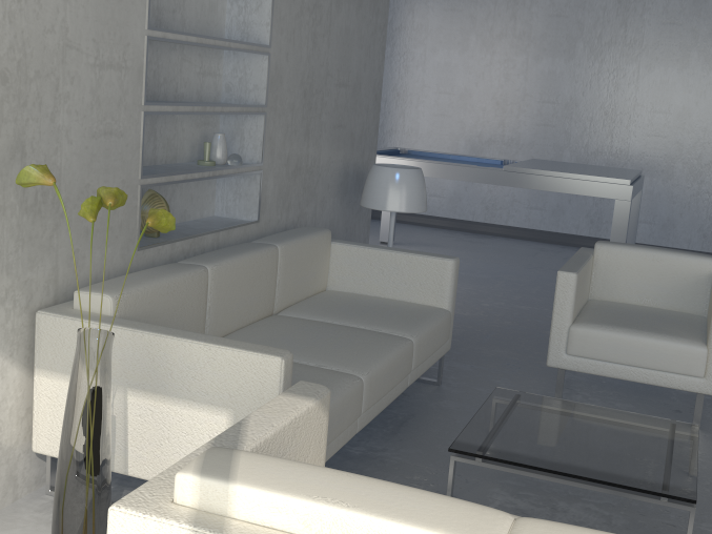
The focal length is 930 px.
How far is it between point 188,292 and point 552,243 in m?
6.10

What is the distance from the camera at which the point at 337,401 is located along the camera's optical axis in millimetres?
2900

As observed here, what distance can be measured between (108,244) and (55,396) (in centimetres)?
56

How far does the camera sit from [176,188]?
12.6 ft

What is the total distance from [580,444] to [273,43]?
210cm

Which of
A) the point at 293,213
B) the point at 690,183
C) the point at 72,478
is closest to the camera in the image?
the point at 72,478

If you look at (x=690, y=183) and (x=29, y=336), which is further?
(x=690, y=183)

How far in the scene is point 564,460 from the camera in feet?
9.83

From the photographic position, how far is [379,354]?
3359mm

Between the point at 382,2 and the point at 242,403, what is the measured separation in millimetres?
3237

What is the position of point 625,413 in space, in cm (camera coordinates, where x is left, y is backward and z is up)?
(-102, -350, -55)

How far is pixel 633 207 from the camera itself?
7165mm

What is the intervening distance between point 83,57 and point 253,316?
1249mm

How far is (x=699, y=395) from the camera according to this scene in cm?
395

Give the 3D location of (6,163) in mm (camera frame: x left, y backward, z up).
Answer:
(962, -2596, 286)

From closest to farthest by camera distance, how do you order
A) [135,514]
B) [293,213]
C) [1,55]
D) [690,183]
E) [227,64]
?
[135,514], [1,55], [227,64], [293,213], [690,183]

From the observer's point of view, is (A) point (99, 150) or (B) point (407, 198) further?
(B) point (407, 198)

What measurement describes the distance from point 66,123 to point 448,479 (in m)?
1.65

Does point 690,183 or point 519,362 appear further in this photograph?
point 690,183

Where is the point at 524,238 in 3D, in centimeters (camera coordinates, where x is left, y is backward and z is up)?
(-160, -883, 28)

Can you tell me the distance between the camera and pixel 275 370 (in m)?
2.50

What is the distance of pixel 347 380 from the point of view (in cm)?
305

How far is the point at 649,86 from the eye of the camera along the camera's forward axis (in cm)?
822
